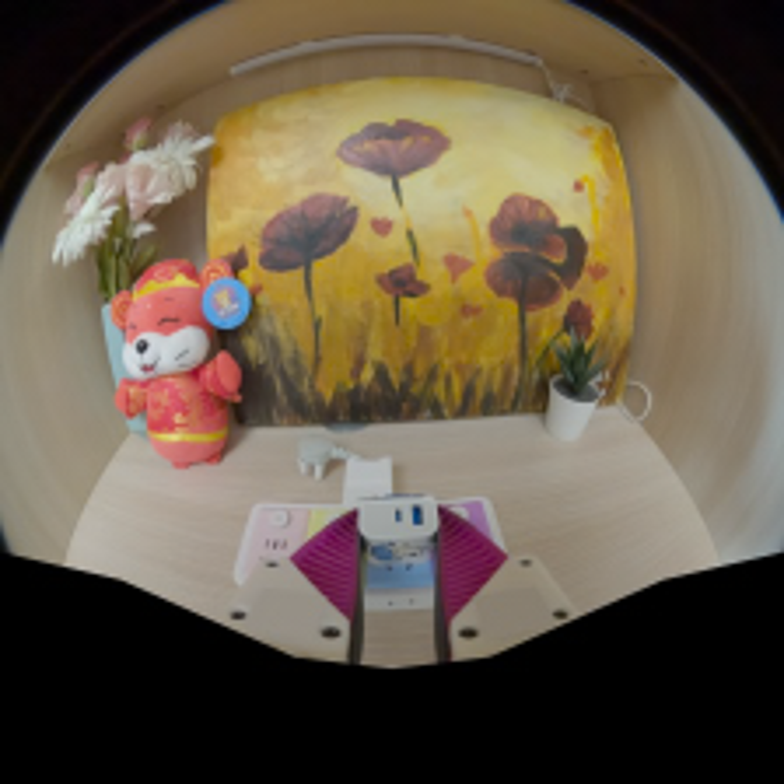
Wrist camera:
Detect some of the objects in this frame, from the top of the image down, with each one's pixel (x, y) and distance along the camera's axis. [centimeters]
- flower painting: [404, 246], 26.6 cm
- small potted plant: [575, 393], 28.8 cm
- red plush toy: [187, 397], 25.5 cm
- white power adapter: [316, 453], 26.0 cm
- white power adapter: [407, 519], 13.0 cm

